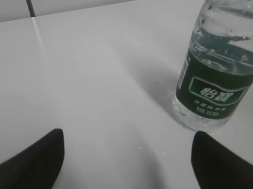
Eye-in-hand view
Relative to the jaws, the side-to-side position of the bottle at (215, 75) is 5.9 cm to the right.
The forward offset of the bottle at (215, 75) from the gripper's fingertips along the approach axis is 3.0 cm.
